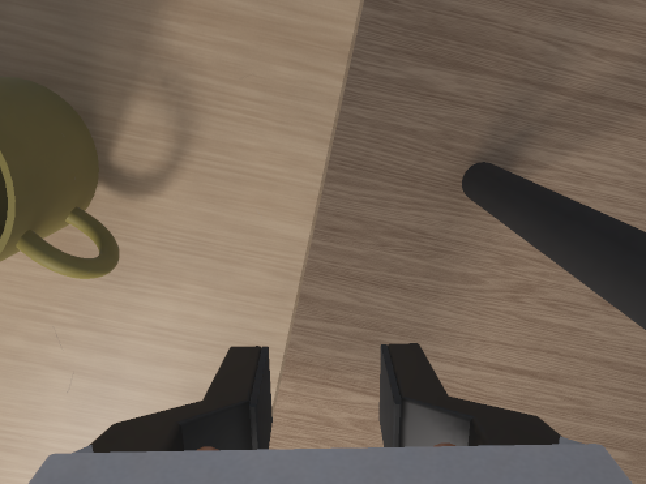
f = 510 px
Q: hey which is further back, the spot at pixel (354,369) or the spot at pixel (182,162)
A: The spot at pixel (354,369)
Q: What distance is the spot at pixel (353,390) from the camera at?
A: 130.0 cm
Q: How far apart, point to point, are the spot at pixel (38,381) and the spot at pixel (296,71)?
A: 25.5 cm
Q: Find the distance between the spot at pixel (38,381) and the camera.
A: 32.8 cm
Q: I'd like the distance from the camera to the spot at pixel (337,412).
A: 131.9 cm
